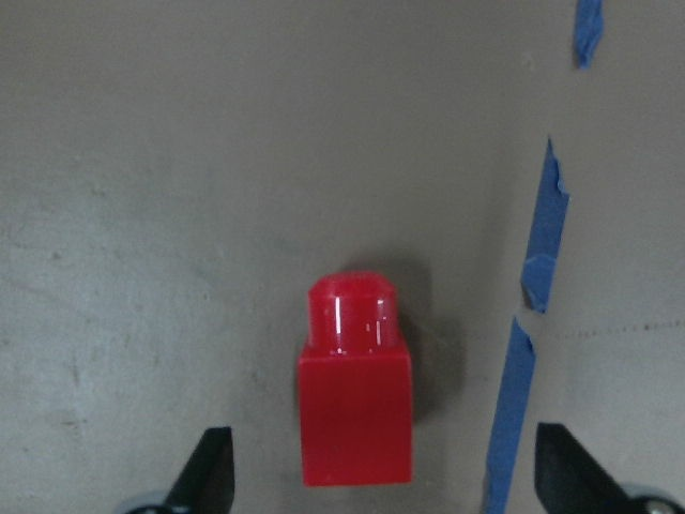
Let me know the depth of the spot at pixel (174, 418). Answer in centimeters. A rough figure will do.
17 cm

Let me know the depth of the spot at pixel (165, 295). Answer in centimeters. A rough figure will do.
17 cm

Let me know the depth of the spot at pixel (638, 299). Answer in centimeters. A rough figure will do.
16 cm

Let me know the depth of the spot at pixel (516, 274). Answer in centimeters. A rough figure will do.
16 cm

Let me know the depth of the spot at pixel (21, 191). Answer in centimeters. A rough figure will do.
16 cm

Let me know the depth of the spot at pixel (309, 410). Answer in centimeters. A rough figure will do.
14 cm

